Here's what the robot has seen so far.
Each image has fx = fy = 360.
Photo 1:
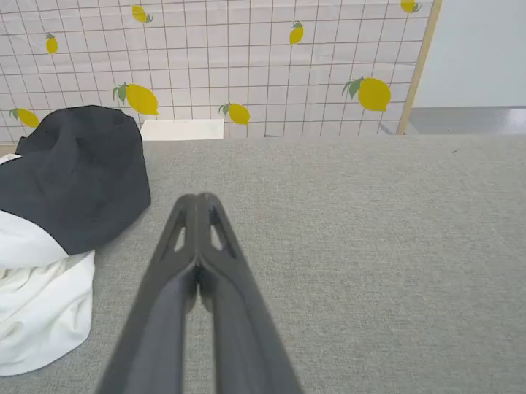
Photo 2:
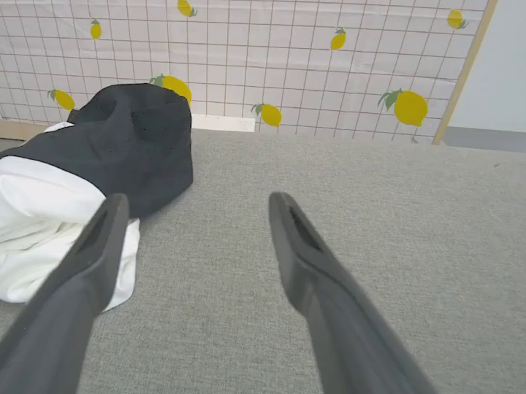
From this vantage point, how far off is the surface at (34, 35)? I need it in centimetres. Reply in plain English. That's 79.6 cm.
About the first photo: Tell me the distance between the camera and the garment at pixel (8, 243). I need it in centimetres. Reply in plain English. Approximately 19.7 cm.
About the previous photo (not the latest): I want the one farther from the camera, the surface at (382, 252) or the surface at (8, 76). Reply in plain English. Farther: the surface at (8, 76)
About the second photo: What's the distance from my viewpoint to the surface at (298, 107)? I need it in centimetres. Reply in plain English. Somewhere near 92.6 cm.
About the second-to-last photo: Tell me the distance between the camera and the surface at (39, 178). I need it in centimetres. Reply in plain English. Around 23.9 cm.
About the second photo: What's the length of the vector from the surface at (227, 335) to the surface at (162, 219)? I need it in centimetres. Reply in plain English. The distance is about 11.8 cm.
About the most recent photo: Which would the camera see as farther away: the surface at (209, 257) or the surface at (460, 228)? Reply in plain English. Looks like the surface at (460, 228).
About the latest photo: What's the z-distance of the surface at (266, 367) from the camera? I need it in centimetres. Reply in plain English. 22.5 cm.
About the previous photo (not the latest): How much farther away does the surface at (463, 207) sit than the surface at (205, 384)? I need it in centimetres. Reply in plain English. About 14.0 cm further away.
